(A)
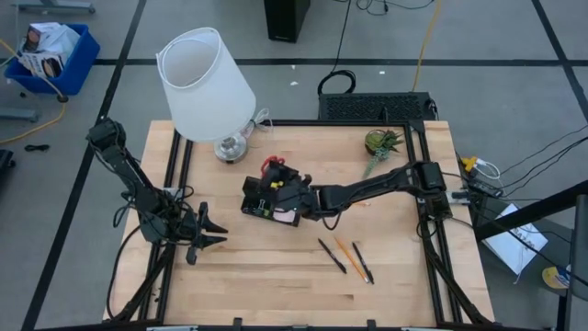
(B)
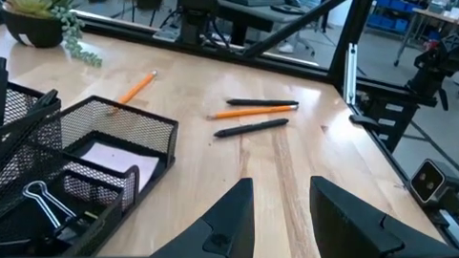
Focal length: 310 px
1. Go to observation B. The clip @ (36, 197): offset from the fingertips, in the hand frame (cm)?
left 15.5 centimetres, down 5.6 centimetres, forward 8.3 centimetres
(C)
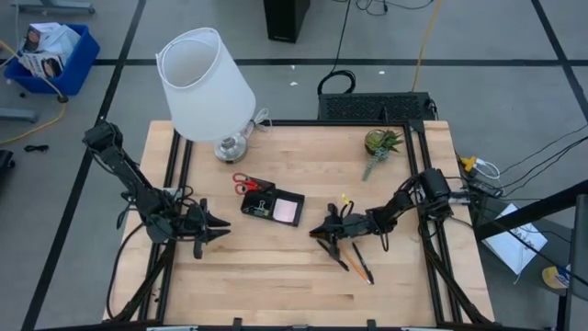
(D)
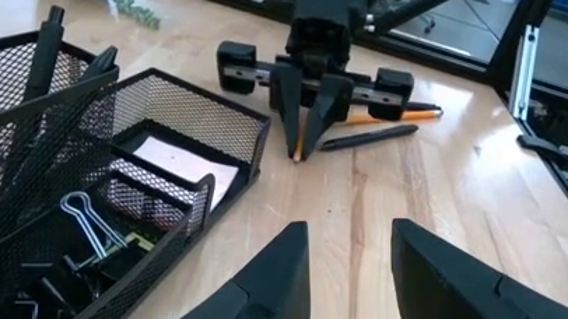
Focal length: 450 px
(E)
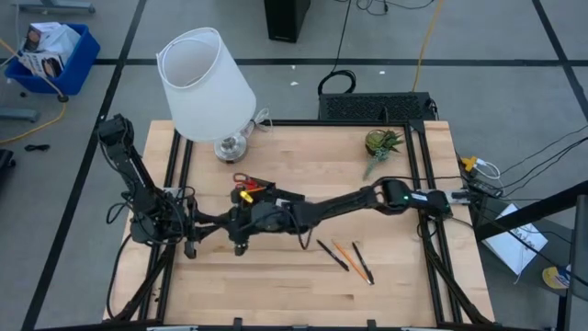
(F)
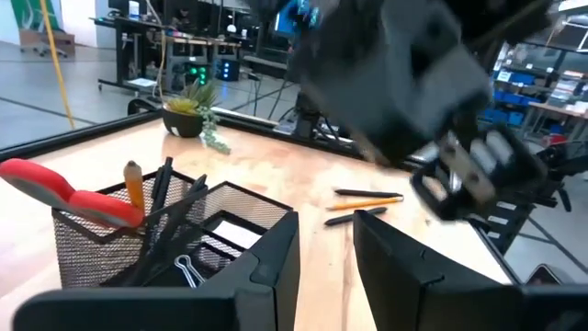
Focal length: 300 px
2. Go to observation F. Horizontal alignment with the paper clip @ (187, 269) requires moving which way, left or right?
left
